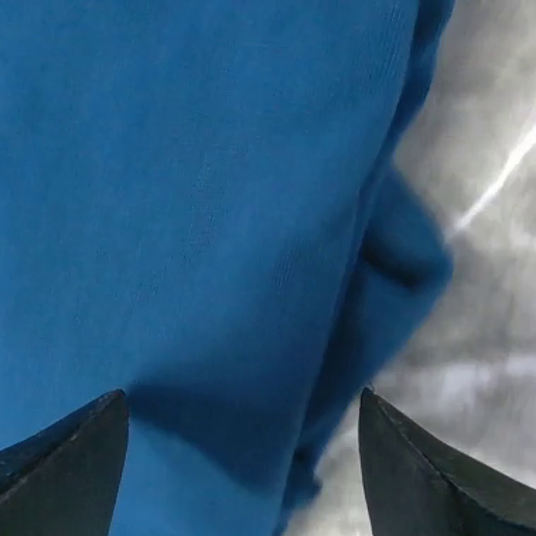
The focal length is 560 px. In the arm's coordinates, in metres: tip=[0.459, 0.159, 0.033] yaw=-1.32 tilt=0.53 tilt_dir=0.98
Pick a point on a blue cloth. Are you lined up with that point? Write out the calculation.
Blue cloth: at (65, 201)
Where the gripper would land: (240, 405)
Error right in the picture ≈ -0.046 m
Error up in the picture ≈ 0.051 m
Picture right, in the arm's axes = (cos(yaw), sin(yaw)) = (cos(-1.32), sin(-1.32)) = (0.248, -0.969)
Picture up, in the arm's axes = (-sin(yaw), cos(yaw)) = (0.969, 0.248)
Move = error right × picture right + error up × picture up = -0.046 × (0.248, -0.969) + 0.051 × (0.969, 0.248) = (0.038, 0.057) m
Target = tip + move = (0.459, 0.159) + (0.038, 0.057) = (0.497, 0.216) m
Length of the move = √(0.038² + 0.057²) = 0.069 m
Lined up (within 0.02 m)? 0.069 ≥ 0.02, so no
